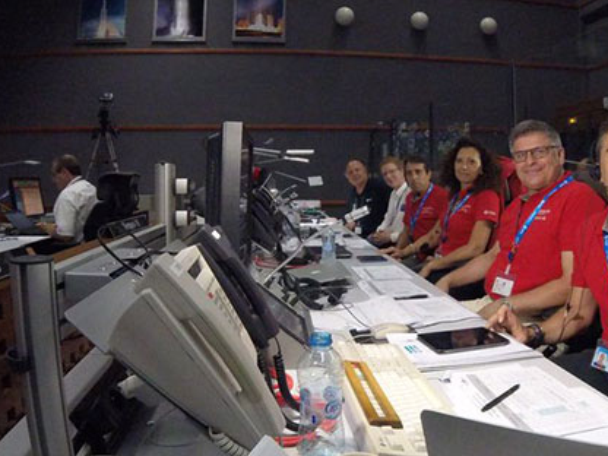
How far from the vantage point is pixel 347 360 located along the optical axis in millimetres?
1283

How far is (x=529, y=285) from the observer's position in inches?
87.1

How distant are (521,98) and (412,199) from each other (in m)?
2.80

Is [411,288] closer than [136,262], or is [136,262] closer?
[136,262]

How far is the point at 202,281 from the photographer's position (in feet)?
3.05

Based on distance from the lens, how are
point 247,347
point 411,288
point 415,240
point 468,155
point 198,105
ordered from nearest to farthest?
point 247,347 → point 411,288 → point 468,155 → point 415,240 → point 198,105

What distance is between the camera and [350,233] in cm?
498

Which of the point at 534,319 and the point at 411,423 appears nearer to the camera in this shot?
the point at 411,423

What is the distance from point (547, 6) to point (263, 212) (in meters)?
6.00

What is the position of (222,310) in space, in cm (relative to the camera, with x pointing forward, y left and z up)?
(89, 12, -13)

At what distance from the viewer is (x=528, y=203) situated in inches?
90.6

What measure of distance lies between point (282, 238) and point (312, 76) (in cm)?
376

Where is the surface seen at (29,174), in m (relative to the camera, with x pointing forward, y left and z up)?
(7.03, 3.35, 0.71)

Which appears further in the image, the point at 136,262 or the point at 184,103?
the point at 184,103

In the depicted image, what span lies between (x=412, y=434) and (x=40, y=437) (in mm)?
570

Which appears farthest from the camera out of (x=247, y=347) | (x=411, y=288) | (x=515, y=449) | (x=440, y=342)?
(x=411, y=288)

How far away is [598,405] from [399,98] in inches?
228

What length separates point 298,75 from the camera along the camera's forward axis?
6440mm

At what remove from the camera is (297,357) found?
1360 mm

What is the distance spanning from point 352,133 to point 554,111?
8.39 ft

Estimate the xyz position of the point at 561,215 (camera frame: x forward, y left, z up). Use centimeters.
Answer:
(211, -112, 5)

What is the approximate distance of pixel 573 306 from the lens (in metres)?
1.86

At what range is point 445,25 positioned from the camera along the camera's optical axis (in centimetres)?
639
